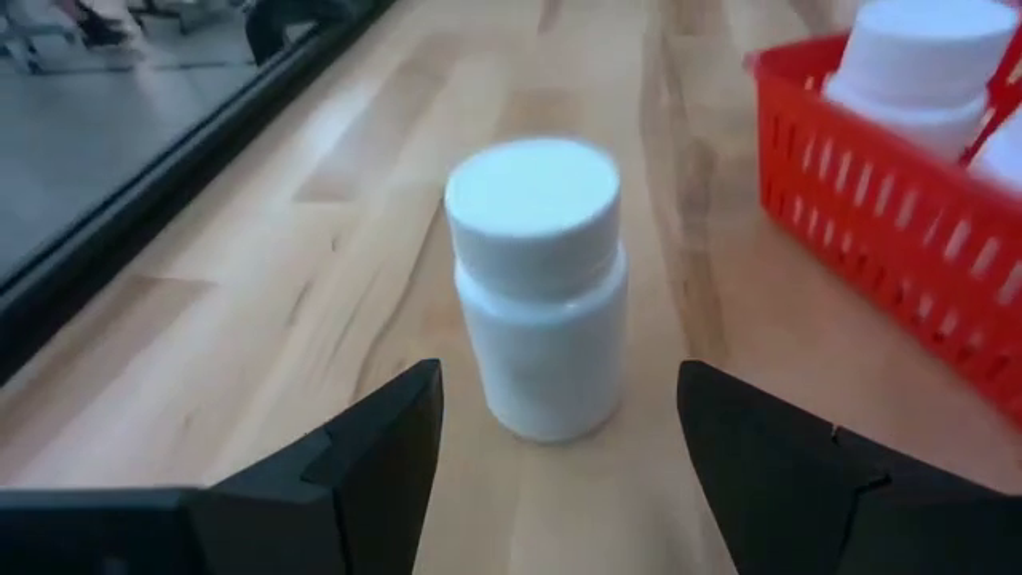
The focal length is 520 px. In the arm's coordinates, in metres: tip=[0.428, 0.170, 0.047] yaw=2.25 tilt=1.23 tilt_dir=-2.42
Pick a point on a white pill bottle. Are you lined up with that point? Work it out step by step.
White pill bottle: at (534, 190)
Spot straight below the gripper: (574, 475)
Error right in the image ≈ -0.001 m
Error up in the image ≈ 0.018 m
Image right, in the arm's axes = (cos(yaw), sin(yaw)) = (cos(2.25), sin(2.25)) = (-0.628, 0.778)
Image up, in the arm's axes = (-sin(yaw), cos(yaw)) = (-0.778, -0.628)
Move = error right × image right + error up × image up = -0.001 × (-0.628, 0.778) + 0.018 × (-0.778, -0.628) = (-0.013, -0.012) m
New position = tip + move = (0.428, 0.170) + (-0.013, -0.012) = (0.415, 0.158) m
Length of the move = √((-0.013)² + (-0.012)²) = 0.018 m
Lined up (within 0.02 m)? 0.018 < 0.02, so yes
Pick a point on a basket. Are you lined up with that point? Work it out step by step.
Basket: at (911, 226)
Spot straight below the gripper: (574, 475)
Error right in the image ≈ 0.092 m
Error up in the image ≈ 0.039 m
Image right, in the arm's axes = (cos(yaw), sin(yaw)) = (cos(2.25), sin(2.25)) = (-0.628, 0.778)
Image up, in the arm's axes = (-sin(yaw), cos(yaw)) = (-0.778, -0.628)
Move = error right × image right + error up × image up = 0.092 × (-0.628, 0.778) + 0.039 × (-0.778, -0.628) = (-0.088, 0.047) m
New position = tip + move = (0.428, 0.170) + (-0.088, 0.047) = (0.340, 0.217) m
Length of the move = √((-0.088)² + 0.047²) = 0.100 m
Lined up (within 0.02 m)? 0.100 ≥ 0.02, so no
